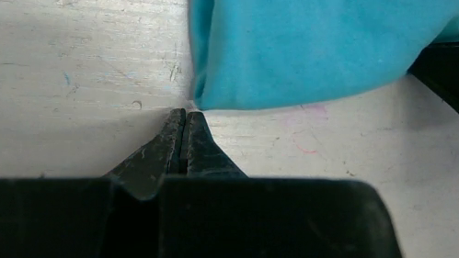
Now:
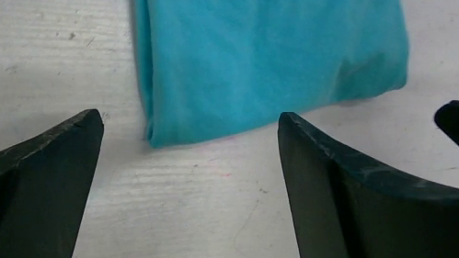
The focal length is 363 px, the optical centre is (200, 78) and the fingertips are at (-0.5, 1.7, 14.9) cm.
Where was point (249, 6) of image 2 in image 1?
out of view
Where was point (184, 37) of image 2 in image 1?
out of view
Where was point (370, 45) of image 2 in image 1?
out of view
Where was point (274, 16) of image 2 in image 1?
out of view
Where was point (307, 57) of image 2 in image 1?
[411, 13]
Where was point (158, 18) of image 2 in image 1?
out of view
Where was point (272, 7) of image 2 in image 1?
out of view
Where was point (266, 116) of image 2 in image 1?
[350, 84]
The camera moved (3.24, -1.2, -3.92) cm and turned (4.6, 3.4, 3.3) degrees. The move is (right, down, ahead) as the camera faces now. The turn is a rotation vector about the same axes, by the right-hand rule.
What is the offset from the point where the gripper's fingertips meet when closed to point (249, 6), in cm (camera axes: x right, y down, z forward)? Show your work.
Same point in image 1: out of view, so can't triangulate
Depth ≈ 21.2 cm
Right of the camera = (x - centre x) * depth / focal length = (249 - 200) * 21.2 / 363 = 2.9 cm
Down from the camera = (y - centre y) * depth / focal length = (6 - 78) * 21.2 / 363 = -4.2 cm
From the fingertips = (right, down, depth) - fingertips = (2.9, -4.2, 21.2) - (-0.5, 1.7, 14.9) = (3.4, -5.9, 6.3) cm
Between the fingers? no
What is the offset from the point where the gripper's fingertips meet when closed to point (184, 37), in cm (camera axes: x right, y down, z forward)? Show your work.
Same point in image 1: out of view, so can't triangulate
Depth ≈ 19.7 cm
Right of the camera = (x - centre x) * depth / focal length = (184 - 200) * 19.7 / 363 = -0.9 cm
Down from the camera = (y - centre y) * depth / focal length = (37 - 78) * 19.7 / 363 = -2.2 cm
From the fingertips = (right, down, depth) - fingertips = (-0.9, -2.2, 19.7) - (-0.5, 1.7, 14.9) = (-0.4, -3.9, 4.8) cm
Between the fingers? no
